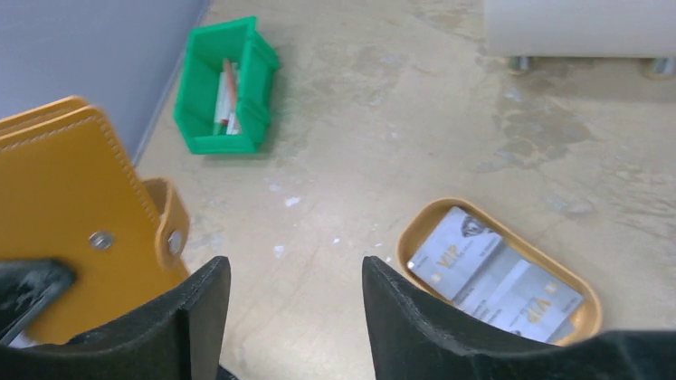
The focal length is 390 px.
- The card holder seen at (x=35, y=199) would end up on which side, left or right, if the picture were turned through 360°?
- Left
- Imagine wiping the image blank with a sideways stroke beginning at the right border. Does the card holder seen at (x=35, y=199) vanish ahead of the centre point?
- No
